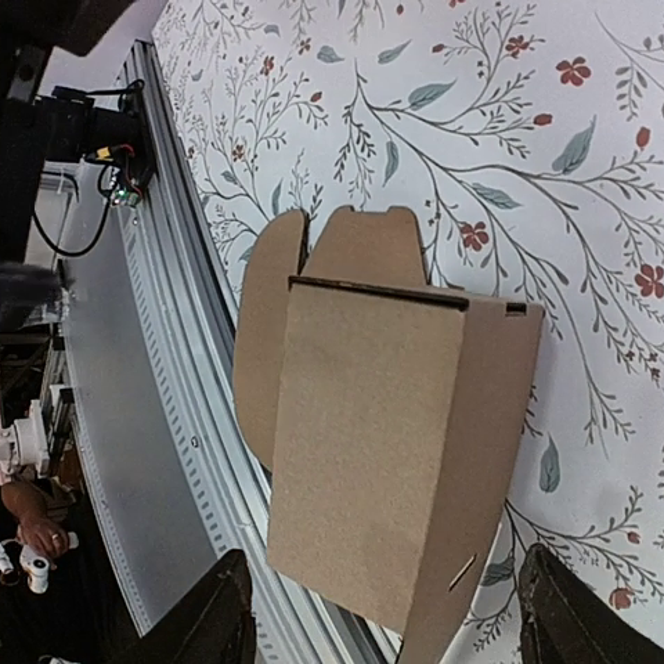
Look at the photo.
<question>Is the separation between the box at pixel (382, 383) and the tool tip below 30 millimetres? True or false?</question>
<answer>false</answer>
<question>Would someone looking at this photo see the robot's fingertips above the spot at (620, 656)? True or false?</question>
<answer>true</answer>
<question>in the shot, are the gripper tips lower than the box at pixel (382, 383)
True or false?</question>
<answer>true</answer>
